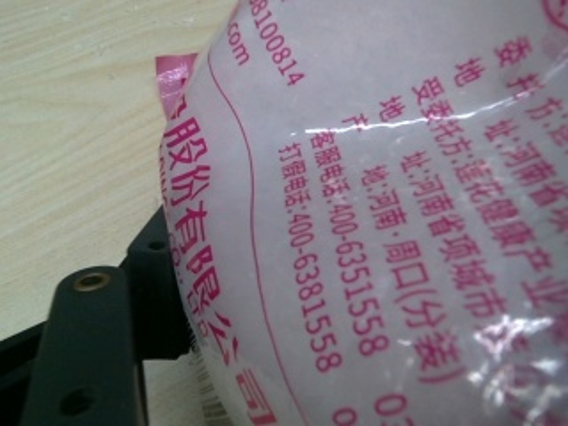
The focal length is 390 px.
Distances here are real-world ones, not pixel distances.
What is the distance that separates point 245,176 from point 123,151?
0.077 meters

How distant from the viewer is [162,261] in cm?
8.2

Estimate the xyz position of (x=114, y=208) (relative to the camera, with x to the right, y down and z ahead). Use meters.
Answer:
(-0.054, -0.001, 0.124)

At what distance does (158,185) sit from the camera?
12.7cm

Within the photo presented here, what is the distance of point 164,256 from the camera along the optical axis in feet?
0.269

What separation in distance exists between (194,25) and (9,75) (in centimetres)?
7.7

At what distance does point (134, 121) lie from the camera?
141mm

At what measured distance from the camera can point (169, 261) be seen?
82mm

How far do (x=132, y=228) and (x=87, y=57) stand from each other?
0.085 m

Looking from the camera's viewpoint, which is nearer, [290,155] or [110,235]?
[290,155]

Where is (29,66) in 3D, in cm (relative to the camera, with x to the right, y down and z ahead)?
(-10.3, -6.0, 15.7)

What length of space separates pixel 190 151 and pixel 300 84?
0.089ft

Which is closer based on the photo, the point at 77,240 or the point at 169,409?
the point at 169,409

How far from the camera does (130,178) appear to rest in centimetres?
12.9

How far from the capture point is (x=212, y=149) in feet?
0.263

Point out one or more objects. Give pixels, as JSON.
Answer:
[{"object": "bag", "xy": [446, 194]}]

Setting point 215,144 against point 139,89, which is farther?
point 139,89

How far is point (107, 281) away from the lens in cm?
7.6
